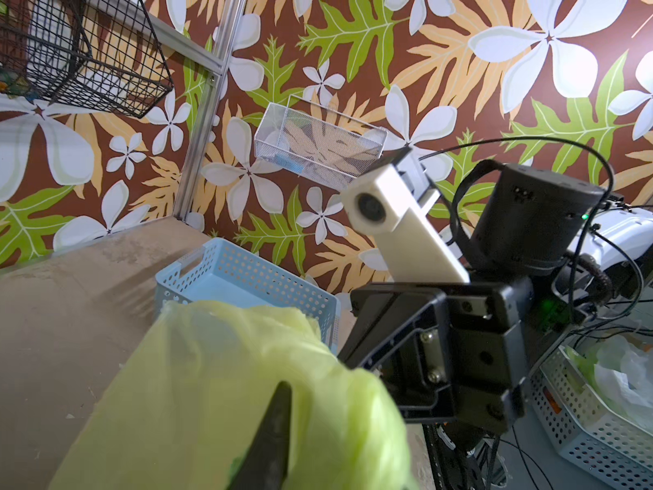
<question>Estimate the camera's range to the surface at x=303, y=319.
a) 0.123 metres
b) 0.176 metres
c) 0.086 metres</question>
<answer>a)</answer>
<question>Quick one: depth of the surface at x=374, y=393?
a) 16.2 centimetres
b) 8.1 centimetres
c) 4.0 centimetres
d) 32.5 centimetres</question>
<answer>b)</answer>
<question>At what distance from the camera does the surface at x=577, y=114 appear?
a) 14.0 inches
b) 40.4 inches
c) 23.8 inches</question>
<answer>c)</answer>
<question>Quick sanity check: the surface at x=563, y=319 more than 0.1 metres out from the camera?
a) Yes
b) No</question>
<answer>a)</answer>
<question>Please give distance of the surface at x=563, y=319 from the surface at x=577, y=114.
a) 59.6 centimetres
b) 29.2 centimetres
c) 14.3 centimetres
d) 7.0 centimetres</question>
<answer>a)</answer>
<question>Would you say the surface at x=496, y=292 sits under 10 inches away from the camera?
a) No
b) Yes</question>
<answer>b)</answer>
